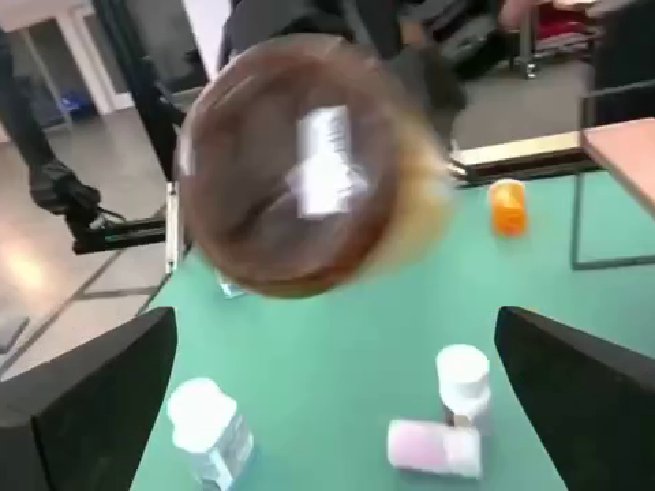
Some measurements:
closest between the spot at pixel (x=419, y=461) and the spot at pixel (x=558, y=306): the spot at pixel (x=419, y=461)
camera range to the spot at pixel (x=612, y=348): 8.3 centimeters
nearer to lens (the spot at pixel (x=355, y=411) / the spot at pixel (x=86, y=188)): the spot at pixel (x=355, y=411)
